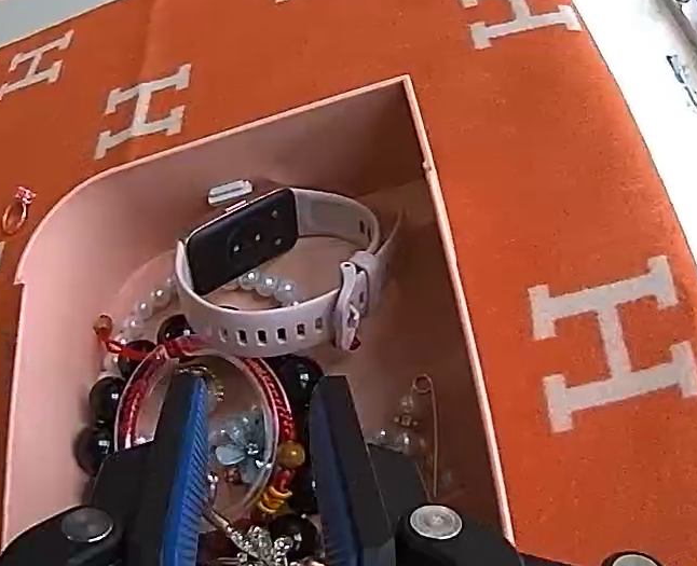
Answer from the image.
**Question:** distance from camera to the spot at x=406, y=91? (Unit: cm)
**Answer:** I'd say 18.3 cm.

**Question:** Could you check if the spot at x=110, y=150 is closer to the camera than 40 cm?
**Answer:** yes

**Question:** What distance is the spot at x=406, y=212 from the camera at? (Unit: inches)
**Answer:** About 8.6 in from the camera.

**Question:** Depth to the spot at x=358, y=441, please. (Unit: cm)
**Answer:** 9.9 cm, roughly.

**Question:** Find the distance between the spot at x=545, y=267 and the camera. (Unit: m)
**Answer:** Somewhere near 0.200 m.

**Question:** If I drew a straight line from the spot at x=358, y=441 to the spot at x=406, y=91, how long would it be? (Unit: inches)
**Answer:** About 4.6 in, straight-line.

